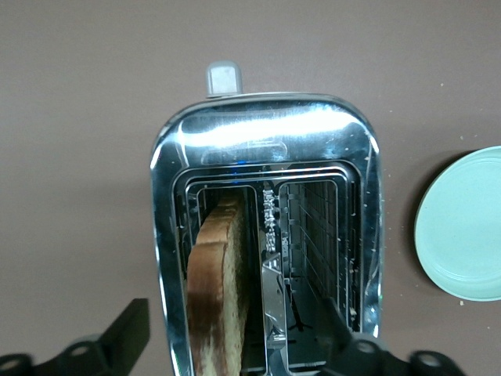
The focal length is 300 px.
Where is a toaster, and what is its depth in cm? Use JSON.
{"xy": [298, 153], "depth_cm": 18.6}
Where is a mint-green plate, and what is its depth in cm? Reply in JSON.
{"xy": [458, 221], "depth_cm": 38.5}
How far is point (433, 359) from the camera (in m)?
0.095
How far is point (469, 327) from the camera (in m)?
0.420
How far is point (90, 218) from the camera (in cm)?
37.2
